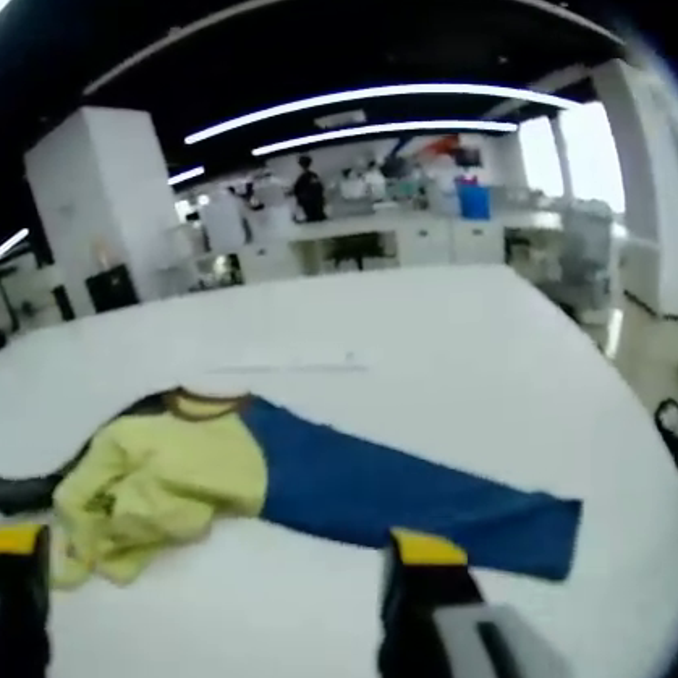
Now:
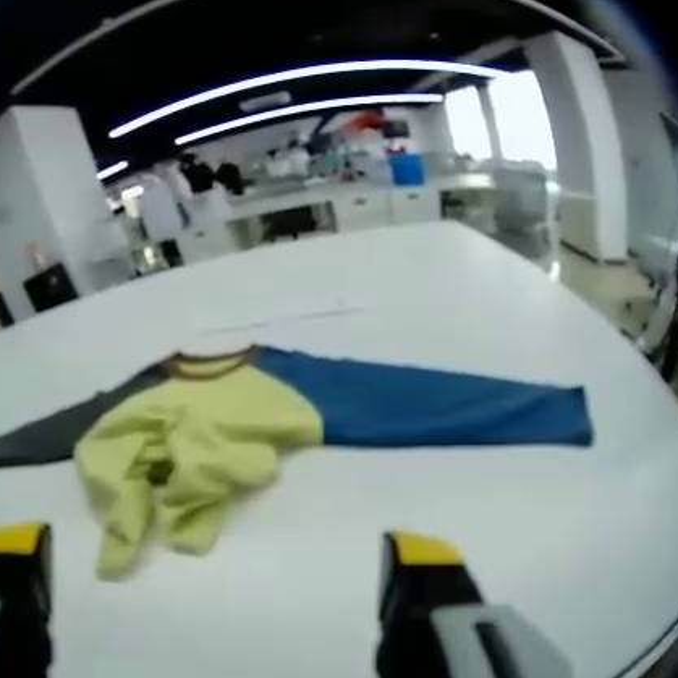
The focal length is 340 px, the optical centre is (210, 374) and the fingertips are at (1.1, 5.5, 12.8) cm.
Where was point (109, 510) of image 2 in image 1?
[71, 531]
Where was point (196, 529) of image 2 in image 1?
[123, 565]
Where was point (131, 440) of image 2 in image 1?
[100, 473]
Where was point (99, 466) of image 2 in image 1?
[68, 491]
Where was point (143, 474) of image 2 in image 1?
[102, 507]
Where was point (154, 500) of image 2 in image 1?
[101, 532]
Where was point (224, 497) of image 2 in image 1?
[153, 543]
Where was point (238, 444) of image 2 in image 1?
[180, 498]
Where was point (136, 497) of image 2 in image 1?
[89, 526]
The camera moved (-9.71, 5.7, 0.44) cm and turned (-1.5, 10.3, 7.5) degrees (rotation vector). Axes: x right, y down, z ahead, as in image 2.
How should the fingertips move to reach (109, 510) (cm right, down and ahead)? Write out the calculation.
Same point in image 1: (71, 531)
Lens distortion: too large to triangulate
Depth ≈ 28.6 cm
Right of the camera ≈ -9.4 cm
Down from the camera ≈ 12.5 cm
Offset = (right, down, depth) − fingertips = (-9.4, 12.5, 28.6) − (1.1, 5.5, 12.8) = (-10.5, 7.0, 15.8) cm
Between the fingers? no
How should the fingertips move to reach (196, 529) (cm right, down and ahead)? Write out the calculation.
Same point in image 1: (123, 565)
Lens distortion: too large to triangulate
Depth ≈ 26.5 cm
Right of the camera ≈ -1.2 cm
Down from the camera ≈ 13.1 cm
Offset = (right, down, depth) − fingertips = (-1.2, 13.1, 26.5) − (1.1, 5.5, 12.8) = (-2.3, 7.6, 13.7) cm
Between the fingers? no
